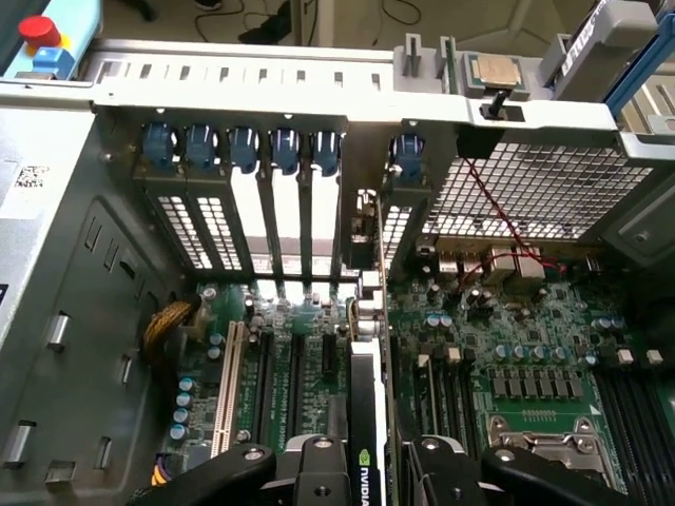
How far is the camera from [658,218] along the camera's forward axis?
24.0cm

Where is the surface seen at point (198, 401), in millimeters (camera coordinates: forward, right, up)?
(258, -86, -89)

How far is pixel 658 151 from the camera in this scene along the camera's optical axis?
7.72 inches

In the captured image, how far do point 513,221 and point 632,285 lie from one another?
121 millimetres

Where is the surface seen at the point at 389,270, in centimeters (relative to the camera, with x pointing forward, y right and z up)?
(29.2, 3.7, -0.9)

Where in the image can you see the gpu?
[366,406]

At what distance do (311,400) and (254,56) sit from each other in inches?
14.67

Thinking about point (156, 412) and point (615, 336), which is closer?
point (156, 412)

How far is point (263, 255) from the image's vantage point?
27.5 cm

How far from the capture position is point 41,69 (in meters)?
0.19

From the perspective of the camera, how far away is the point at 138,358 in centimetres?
22.4

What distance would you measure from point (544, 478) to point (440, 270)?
0.22 metres

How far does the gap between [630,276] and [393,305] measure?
18.2 centimetres

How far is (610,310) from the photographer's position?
30.5 centimetres

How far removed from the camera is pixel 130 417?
0.22 meters

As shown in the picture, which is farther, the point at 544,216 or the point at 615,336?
the point at 615,336

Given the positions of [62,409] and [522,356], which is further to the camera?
[522,356]

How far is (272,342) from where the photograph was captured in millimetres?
271
